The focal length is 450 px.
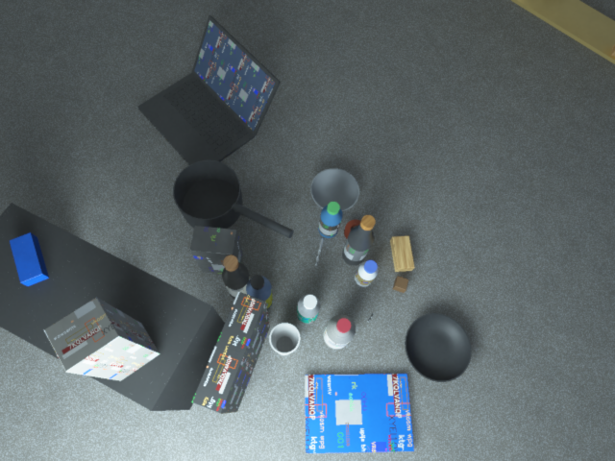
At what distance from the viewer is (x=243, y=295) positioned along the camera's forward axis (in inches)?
32.97

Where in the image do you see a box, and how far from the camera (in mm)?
(101,342), 570 mm

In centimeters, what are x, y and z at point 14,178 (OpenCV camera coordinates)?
(-80.1, -14.3, 122.0)

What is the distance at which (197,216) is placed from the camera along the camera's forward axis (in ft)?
3.94

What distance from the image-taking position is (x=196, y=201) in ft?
3.99

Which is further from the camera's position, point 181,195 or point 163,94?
point 163,94

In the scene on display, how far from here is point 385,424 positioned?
1.02m

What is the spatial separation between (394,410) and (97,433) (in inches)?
26.56

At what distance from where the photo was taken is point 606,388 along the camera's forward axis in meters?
1.09

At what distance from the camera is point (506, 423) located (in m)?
1.05

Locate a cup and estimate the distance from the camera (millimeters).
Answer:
(284, 338), 1093 millimeters

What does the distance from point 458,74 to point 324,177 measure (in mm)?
591

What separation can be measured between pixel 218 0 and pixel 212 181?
0.69 m

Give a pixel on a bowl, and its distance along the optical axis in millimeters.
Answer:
(334,188), 1251 millimeters

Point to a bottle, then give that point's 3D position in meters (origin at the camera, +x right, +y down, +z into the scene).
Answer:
(260,289), at (-0.102, 0.129, 0.974)

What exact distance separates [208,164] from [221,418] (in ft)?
2.06

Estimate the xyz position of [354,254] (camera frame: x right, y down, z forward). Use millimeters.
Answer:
(115, 60, 1098)

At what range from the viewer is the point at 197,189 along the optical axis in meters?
1.23

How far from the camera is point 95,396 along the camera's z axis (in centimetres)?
102.8

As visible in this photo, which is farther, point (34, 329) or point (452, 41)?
point (452, 41)

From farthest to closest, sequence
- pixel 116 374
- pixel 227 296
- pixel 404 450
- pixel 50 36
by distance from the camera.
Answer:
pixel 50 36, pixel 227 296, pixel 404 450, pixel 116 374
